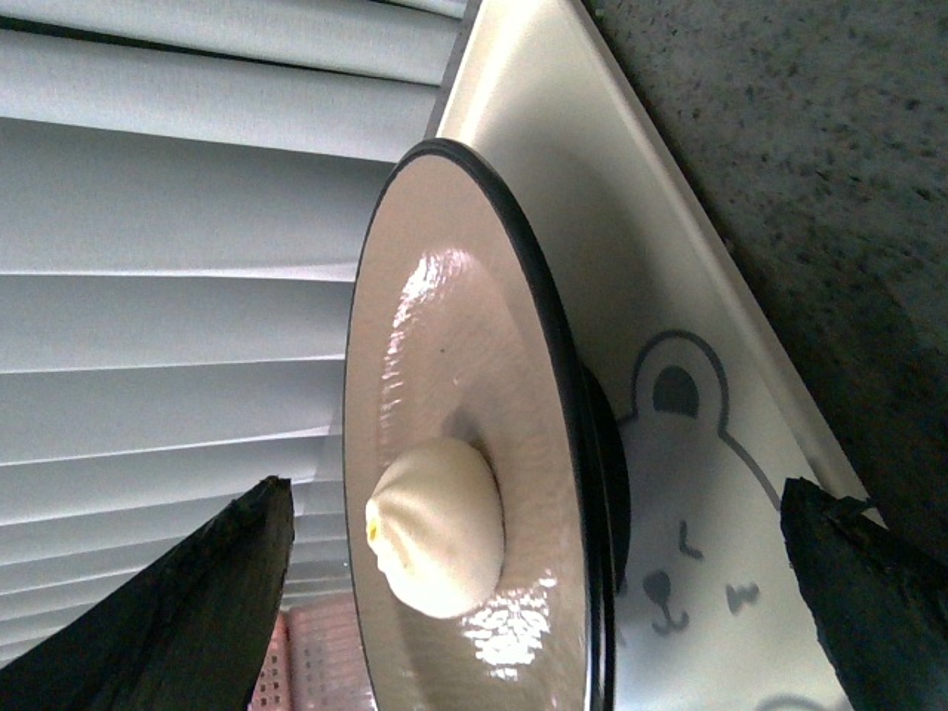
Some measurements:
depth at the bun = 18.0 centimetres
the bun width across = 4.5 centimetres
